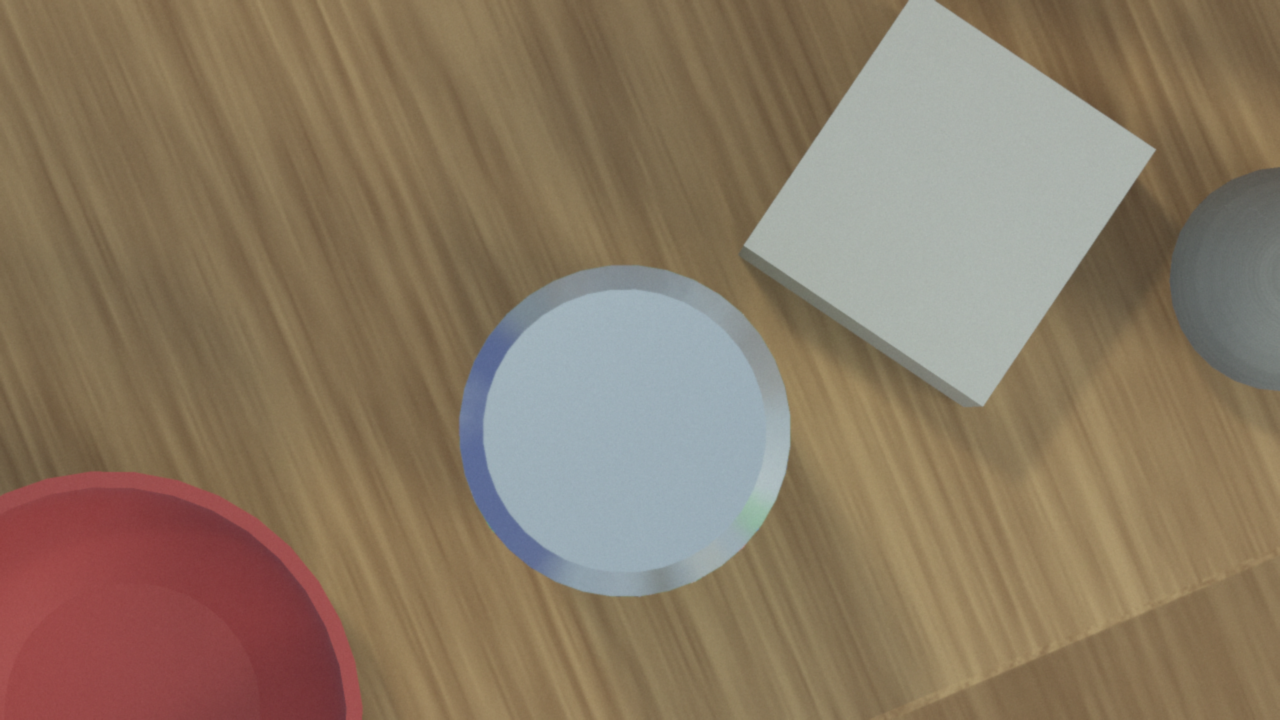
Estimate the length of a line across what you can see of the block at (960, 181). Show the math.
Real span ≈ 6.0 cm
Endpoints: (857, 335), (1036, 69)
Apparent span = √((1036 − 857)² + (335 − 69)²) = 321 px
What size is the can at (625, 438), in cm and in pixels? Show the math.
Real span ≈ 5.3 cm
Endpoints: (625, 265), (625, 595)
Apparent span = 595 − 265 = 330 px
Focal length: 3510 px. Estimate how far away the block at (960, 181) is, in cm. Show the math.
Distance = focal length × real span / apparent span = 3510 × 6.0 / 321 = 65.6 cm
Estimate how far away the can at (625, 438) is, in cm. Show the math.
Distance = focal length × real span / apparent span = 3510 × 5.3 / 330 = 56.4 cm
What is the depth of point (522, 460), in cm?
55.7
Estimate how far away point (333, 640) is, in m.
0.657
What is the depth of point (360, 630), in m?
0.691
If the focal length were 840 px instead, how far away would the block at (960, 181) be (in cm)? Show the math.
Distance = focal length × real span / apparent span = 840 × 6.0 / 321 = 15.7 cm
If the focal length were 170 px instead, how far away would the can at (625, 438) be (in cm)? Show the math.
Distance = focal length × real span / apparent span = 170 × 5.3 / 330 = 2.7 cm
